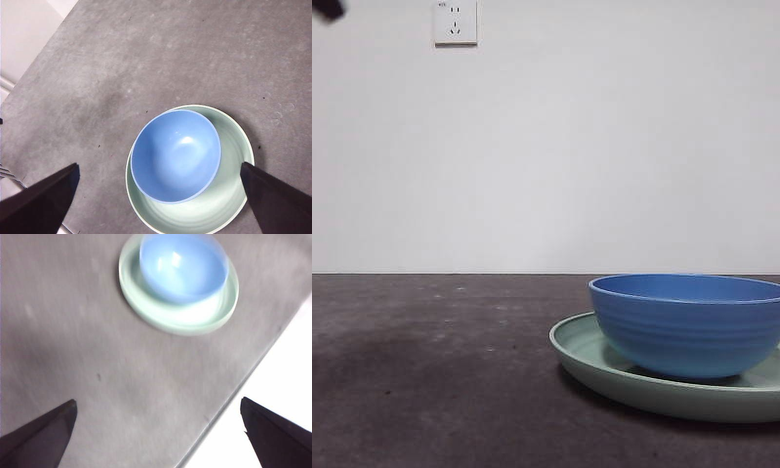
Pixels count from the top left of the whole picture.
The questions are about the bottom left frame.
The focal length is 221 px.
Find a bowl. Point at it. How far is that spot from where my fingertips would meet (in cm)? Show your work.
Where the fingertips would meet: at (161, 404), depth: about 12.3 cm
Bowl: at (184, 264), depth: about 38.0 cm
Forward = object depth - fingertip depth = 38.0 - 12.3 = 25.7 cm
Right of the fingertips: about 4.2 cm
Down from the fingertips: about -17.9 cm
Distance = sqrt(forward^2 + right^2 + down^2) = sqrt(25.7^2 + 4.2^2 + (-17.9)^2) = 31.6 cm
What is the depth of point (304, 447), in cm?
7.4
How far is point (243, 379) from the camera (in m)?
0.346
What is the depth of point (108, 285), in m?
0.344
